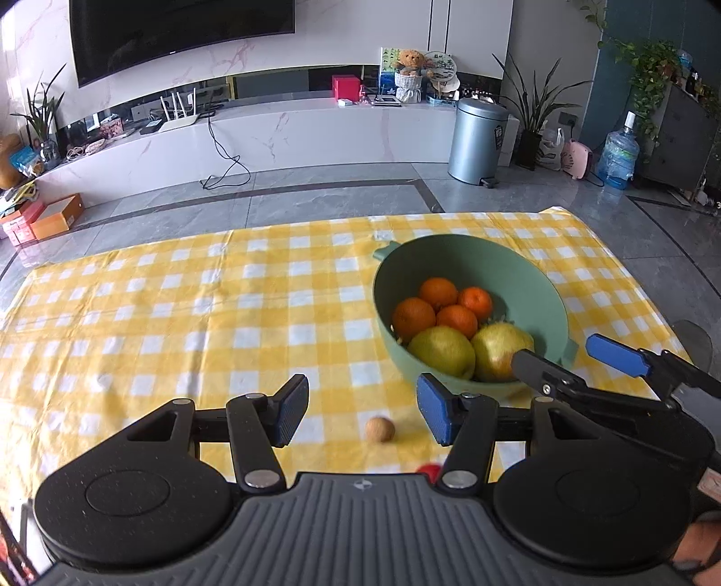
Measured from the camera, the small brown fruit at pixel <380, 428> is 27.2 centimeters away.
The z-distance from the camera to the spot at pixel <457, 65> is 149.9 centimeters.
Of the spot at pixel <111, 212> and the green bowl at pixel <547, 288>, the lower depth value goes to the green bowl at pixel <547, 288>.
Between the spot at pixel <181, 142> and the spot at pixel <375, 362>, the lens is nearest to the spot at pixel <375, 362>.
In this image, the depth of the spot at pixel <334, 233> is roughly 50.3 centimeters.
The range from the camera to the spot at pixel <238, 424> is 8.4 centimeters.
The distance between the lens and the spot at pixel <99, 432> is 26.1 centimeters.
